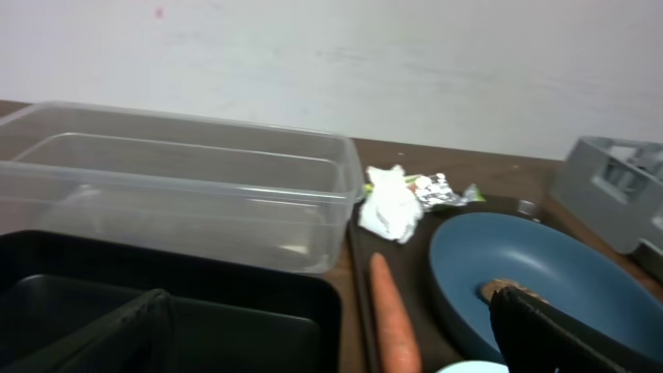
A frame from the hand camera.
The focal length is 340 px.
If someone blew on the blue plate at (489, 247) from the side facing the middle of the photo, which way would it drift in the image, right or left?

right

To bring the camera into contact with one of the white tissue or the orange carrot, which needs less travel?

the orange carrot

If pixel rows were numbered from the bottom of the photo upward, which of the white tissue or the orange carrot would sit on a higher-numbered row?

the white tissue

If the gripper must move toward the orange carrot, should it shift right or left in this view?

right

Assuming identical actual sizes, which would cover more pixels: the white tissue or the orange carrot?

the orange carrot

